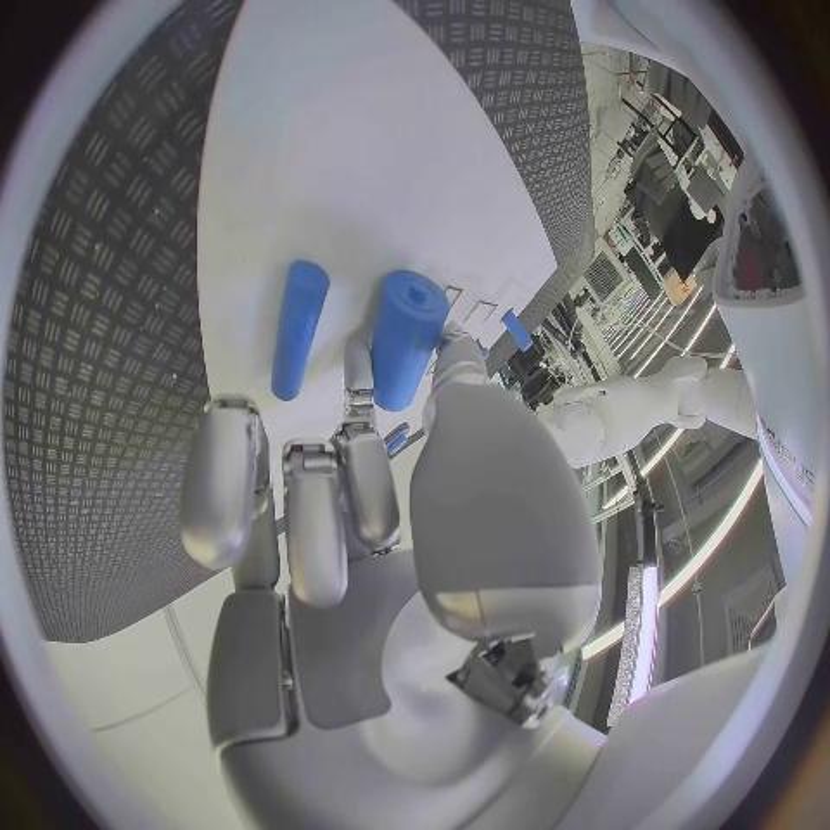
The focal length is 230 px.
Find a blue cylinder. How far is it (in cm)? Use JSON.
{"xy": [306, 286], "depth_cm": 6.4}
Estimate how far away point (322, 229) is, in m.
0.067
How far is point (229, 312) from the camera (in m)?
0.064
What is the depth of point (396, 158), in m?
0.061
